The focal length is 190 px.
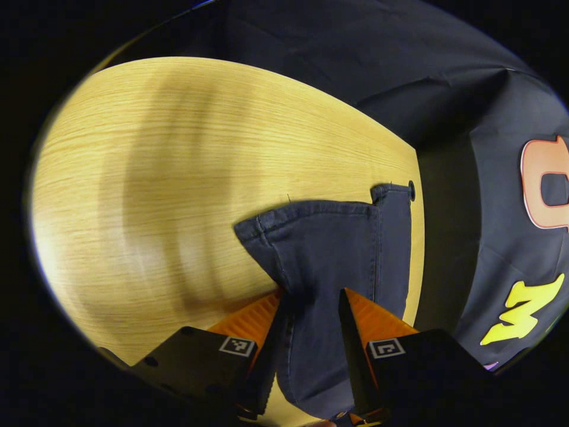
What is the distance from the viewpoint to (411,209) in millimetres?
370

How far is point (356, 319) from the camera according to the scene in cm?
8.8

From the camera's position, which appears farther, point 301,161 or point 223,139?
point 301,161

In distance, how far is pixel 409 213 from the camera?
33.6cm

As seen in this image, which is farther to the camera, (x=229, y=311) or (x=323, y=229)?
(x=323, y=229)

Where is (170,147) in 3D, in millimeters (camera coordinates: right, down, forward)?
(-78, -49, 103)

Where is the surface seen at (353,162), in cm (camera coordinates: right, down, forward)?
(8.6, -7.6, 22.4)

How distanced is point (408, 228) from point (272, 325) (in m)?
0.37

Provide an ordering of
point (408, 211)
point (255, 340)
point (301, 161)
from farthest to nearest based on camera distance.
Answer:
point (408, 211) > point (301, 161) > point (255, 340)

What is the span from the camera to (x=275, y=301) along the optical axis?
12.3 cm

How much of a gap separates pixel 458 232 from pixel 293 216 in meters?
0.51

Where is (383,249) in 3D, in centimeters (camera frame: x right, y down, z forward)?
(14.9, 6.4, 25.7)

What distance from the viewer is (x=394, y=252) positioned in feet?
0.95

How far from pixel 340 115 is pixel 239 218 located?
194mm

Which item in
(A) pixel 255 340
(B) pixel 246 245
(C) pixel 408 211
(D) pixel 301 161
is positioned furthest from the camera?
(C) pixel 408 211

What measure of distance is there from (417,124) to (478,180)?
0.898 ft

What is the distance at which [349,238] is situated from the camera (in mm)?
203

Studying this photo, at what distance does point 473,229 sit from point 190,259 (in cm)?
58.6

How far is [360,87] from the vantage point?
45.5cm

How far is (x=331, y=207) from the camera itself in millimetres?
188

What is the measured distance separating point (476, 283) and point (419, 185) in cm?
39.2

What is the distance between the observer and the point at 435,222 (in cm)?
42.9

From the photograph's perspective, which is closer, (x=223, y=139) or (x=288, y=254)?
(x=223, y=139)
